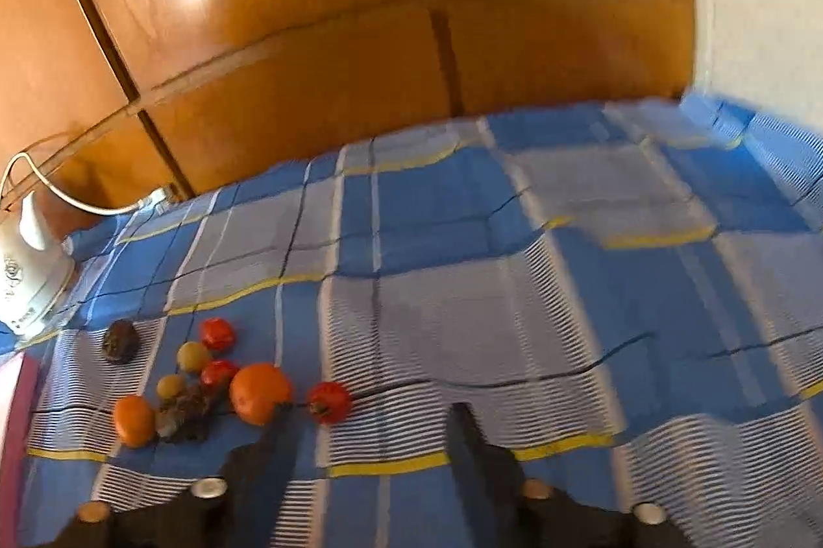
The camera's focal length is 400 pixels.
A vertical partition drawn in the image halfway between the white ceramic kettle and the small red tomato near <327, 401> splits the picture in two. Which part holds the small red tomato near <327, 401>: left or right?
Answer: right
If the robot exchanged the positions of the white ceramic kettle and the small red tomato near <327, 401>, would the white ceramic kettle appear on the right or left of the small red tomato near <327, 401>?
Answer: right
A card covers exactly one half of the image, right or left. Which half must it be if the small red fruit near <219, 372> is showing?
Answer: right
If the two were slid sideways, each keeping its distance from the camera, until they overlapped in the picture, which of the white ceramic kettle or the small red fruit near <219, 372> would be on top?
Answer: the small red fruit
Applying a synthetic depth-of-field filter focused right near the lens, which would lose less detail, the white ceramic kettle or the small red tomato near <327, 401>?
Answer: the small red tomato
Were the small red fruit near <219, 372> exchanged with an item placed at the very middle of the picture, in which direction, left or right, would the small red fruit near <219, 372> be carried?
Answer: right
